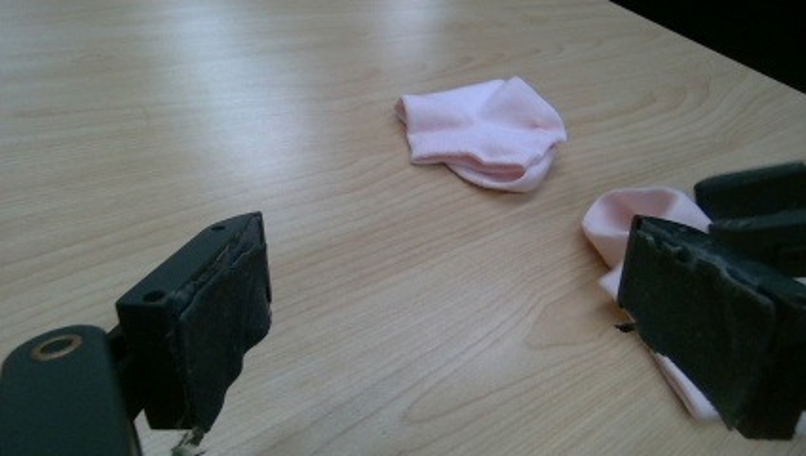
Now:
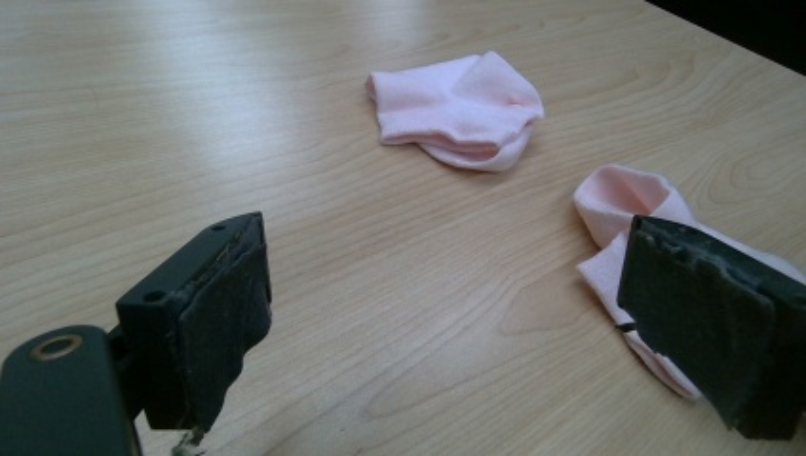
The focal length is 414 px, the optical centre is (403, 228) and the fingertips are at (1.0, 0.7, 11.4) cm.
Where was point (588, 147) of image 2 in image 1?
[608, 169]
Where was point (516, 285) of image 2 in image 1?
[542, 301]
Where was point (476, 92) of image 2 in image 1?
[501, 115]
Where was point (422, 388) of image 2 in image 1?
[458, 396]
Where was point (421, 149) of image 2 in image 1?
[449, 169]
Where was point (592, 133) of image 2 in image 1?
[611, 156]
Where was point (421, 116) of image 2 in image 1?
[449, 138]
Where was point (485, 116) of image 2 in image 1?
[511, 139]
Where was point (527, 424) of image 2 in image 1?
[556, 433]
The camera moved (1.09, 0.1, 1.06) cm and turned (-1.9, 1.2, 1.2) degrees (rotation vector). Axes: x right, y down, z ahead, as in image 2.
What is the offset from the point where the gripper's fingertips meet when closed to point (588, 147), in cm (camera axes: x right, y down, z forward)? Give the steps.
Same point in image 1: (608, 169)
Lens distortion: small
Corrected for the turn = (608, 169) rotated by (1.9, -1.2, -1.2) degrees = (597, 151)
Shift in x = 597 − 588 = 9 px, too small to triangulate
Depth by eye ≈ 25.5 cm
Right of the camera = (x − centre x) × depth / focal length = (588 − 403) × 25.5 / 414 = 11.4 cm
Down from the camera = (y − centre y) × depth / focal length = (147 − 228) × 25.5 / 414 = -5.0 cm
From the fingertips = (right, down, depth) − fingertips = (11.4, -5.0, 25.5) − (1.0, 0.7, 11.4) = (10.4, -5.7, 14.1) cm
Would closing now pinch that exact spot? no
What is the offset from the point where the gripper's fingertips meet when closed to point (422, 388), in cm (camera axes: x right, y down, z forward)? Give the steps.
Same point in image 1: (458, 396)
Lens distortion: small
Corrected for the turn = (458, 396) rotated by (1.9, -1.2, -1.2) degrees = (452, 379)
Shift in x = 452 − 422 = 30 px
Pixels from centre = 452 − 403 = 49 px
Depth = (focal length × move right − pixels from centre × move ahead) / shift = (414 × 1.09 − 49 × 1.06) / 30 = (451.26 − 51.94) / 30 = 399.32 / 30 = 13.3 cm
Right of the camera = (x − centre x) × depth / focal length = (422 − 403) × 13.3 / 414 = 0.6 cm
Down from the camera = (y − centre y) × depth / focal length = (388 − 228) × 13.3 / 414 = 5.1 cm
From the fingertips = (right, down, depth) − fingertips = (0.6, 5.1, 13.3) − (1.0, 0.7, 11.4) = (-0.4, 4.4, 1.9) cm
Would closing now pinch that exact spot? no
